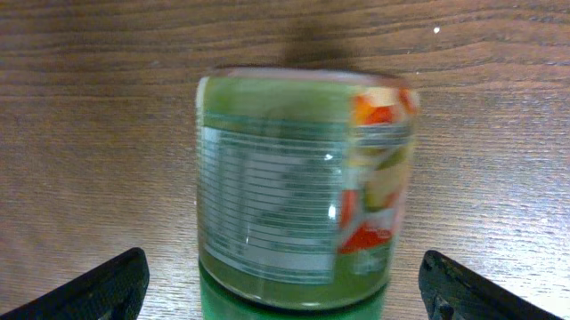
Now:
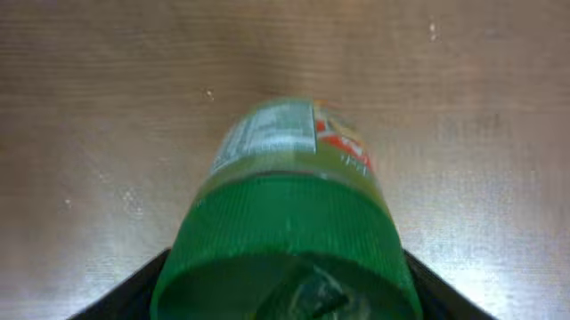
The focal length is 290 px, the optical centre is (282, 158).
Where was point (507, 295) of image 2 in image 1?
out of view
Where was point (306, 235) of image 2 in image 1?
moved
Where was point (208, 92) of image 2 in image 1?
[434, 30]
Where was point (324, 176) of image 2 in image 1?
moved
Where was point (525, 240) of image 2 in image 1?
out of view
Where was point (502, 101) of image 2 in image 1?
out of view
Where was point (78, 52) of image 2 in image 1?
out of view
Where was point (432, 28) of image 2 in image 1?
out of view
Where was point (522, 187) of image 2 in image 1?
out of view
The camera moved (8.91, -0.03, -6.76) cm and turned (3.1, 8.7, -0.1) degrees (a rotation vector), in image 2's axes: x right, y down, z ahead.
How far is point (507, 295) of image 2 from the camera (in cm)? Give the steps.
Match in image 1: out of view, so can't triangulate
Estimated depth ≈ 19.6 cm
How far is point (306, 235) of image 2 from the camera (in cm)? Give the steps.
Match in image 1: it moved, so can't triangulate
Estimated depth ≈ 5.8 cm
